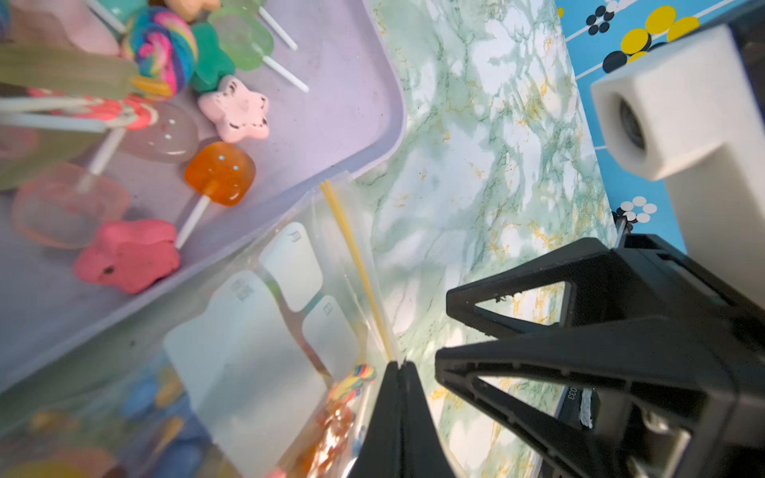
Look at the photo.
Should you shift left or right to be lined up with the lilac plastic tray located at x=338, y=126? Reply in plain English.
With the gripper as reference, the lilac plastic tray located at x=338, y=126 sits to the left.
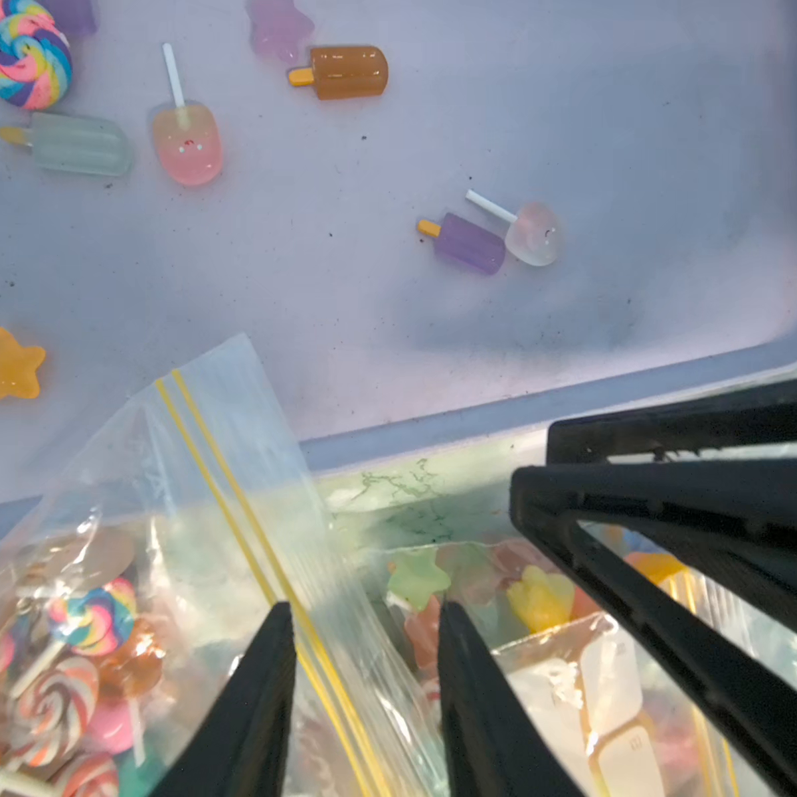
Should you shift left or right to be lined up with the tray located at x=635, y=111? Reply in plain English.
With the gripper as reference, the tray located at x=635, y=111 sits to the right.
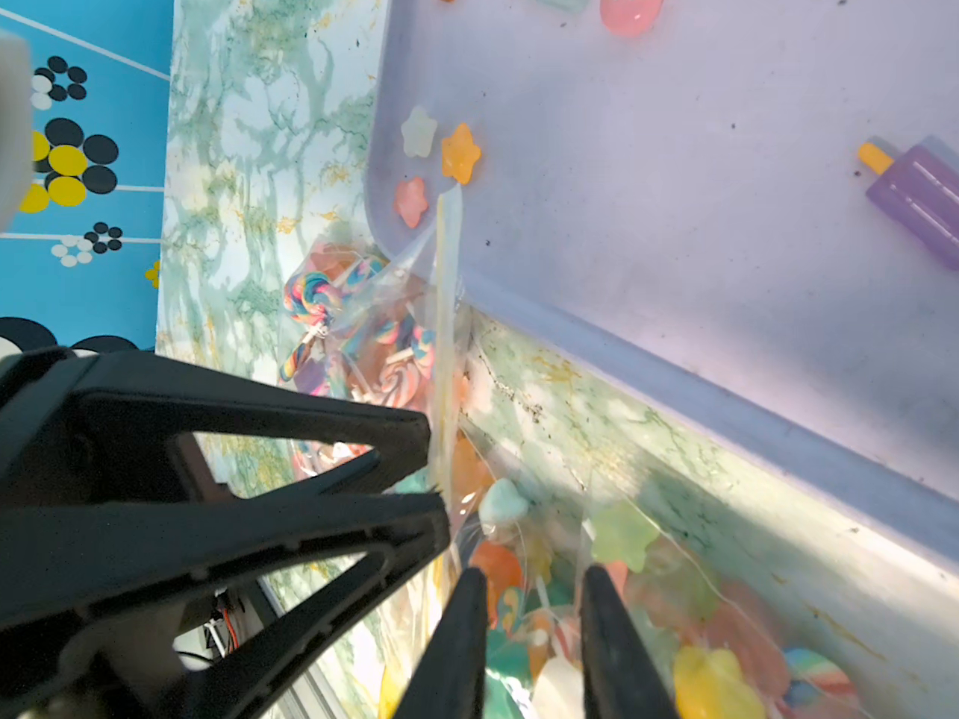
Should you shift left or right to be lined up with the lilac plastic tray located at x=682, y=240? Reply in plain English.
With the gripper as reference, the lilac plastic tray located at x=682, y=240 sits to the right.
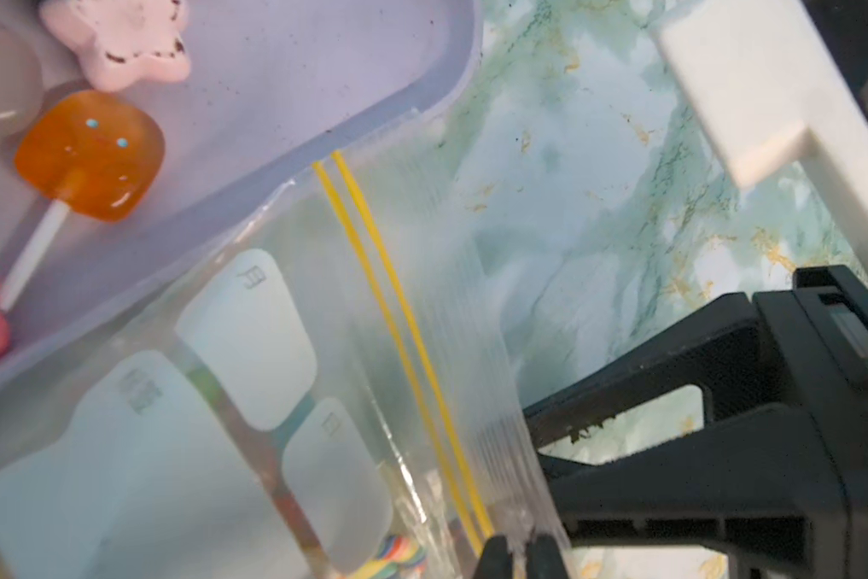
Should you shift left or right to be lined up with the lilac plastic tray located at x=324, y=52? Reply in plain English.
With the gripper as reference, the lilac plastic tray located at x=324, y=52 sits to the left.
